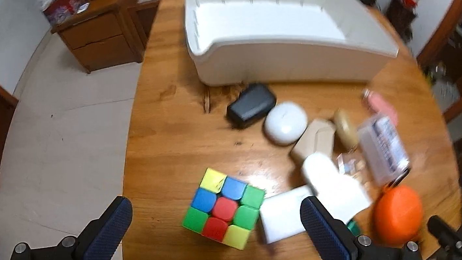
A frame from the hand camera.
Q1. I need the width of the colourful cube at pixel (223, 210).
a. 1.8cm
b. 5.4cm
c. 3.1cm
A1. b

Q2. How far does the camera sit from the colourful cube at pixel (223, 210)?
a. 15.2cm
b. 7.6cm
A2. a

